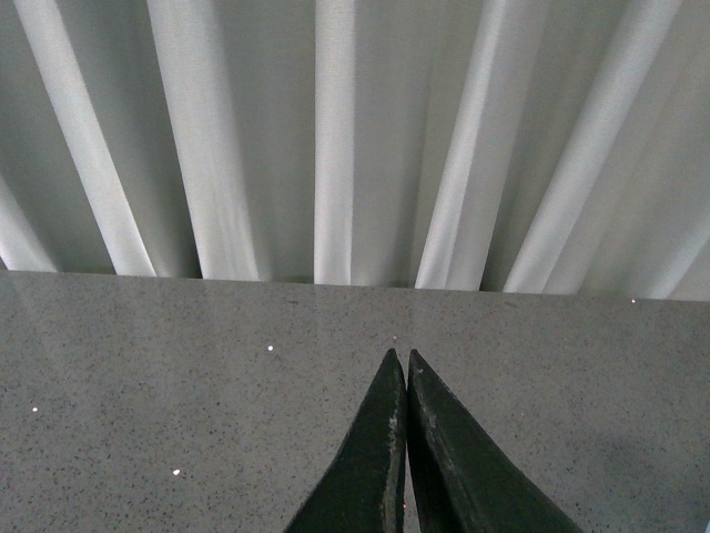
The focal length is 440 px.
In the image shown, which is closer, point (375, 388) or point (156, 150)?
point (375, 388)

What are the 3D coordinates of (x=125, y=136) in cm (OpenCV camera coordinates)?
(-25.3, -15.1, 48.6)

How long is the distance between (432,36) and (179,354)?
1.392 feet

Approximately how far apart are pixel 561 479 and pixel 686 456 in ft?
0.41

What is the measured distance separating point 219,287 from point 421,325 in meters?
0.27

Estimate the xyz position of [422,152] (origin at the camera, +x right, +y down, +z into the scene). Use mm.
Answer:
(80, -142, 523)

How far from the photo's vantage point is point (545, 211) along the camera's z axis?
517mm

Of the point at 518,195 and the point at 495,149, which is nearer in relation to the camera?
the point at 495,149

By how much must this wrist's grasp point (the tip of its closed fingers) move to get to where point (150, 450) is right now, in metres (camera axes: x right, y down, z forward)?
(-0.187, 0.134, 0.282)

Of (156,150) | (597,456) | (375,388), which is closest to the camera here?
(375,388)

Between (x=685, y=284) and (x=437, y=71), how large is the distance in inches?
16.95

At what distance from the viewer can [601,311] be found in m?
0.57

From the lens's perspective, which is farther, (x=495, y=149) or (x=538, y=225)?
(x=538, y=225)

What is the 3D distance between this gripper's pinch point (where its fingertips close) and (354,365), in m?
0.38

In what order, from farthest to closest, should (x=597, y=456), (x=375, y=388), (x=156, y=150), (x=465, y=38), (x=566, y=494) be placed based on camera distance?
(x=156, y=150)
(x=465, y=38)
(x=597, y=456)
(x=566, y=494)
(x=375, y=388)

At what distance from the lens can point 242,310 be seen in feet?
1.80

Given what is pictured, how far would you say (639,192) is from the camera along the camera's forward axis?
0.53 meters

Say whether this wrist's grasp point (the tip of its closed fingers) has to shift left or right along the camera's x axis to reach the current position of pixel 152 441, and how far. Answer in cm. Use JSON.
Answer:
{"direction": "left", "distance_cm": 18.9}

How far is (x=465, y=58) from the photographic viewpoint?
449 millimetres

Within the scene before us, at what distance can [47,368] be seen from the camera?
461 mm

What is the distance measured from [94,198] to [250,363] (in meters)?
0.28

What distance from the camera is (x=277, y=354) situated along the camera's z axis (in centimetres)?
48.7

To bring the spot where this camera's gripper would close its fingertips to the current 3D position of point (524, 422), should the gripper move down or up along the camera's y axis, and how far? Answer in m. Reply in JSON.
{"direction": "down", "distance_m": 0.121}

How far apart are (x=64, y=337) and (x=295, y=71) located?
0.39m

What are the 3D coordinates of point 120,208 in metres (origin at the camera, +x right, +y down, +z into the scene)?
(-0.283, -0.078, 0.531)

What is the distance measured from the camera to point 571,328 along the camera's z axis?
538 millimetres

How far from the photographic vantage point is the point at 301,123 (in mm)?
501
